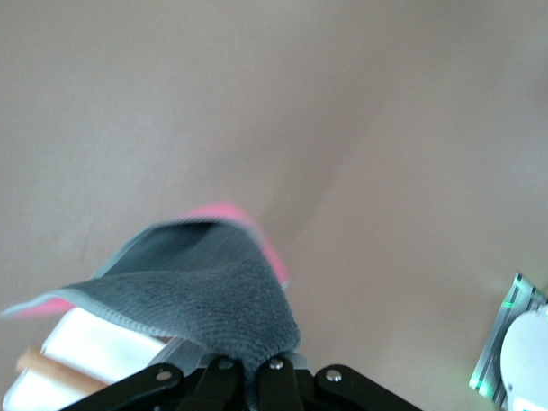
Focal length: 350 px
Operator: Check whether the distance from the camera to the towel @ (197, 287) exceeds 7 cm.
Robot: yep
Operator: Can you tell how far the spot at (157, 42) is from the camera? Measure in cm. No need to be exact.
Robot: 38
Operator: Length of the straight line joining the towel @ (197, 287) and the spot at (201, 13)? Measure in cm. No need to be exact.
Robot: 37
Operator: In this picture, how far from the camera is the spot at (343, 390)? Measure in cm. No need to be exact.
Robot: 10
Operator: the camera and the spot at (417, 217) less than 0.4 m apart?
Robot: nope
